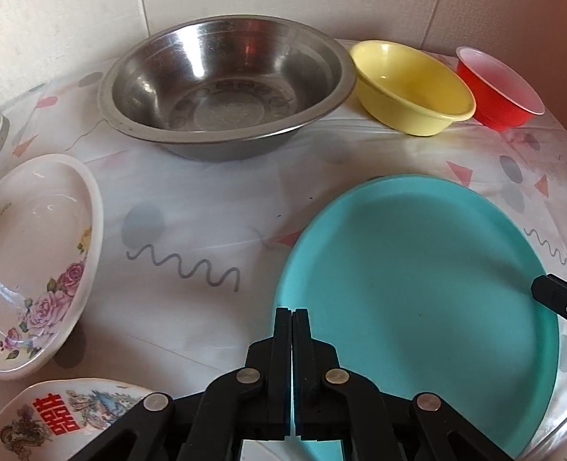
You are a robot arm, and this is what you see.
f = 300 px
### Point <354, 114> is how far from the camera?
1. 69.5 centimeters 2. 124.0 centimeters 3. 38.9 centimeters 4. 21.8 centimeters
4

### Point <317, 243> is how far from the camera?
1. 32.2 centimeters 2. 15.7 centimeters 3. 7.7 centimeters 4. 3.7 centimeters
2

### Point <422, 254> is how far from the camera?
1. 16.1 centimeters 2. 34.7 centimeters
1

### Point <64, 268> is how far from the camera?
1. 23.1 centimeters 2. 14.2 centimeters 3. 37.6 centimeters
2

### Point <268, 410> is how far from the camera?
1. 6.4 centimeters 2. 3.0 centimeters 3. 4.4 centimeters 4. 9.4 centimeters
1

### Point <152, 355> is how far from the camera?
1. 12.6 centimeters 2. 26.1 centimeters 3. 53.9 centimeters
1

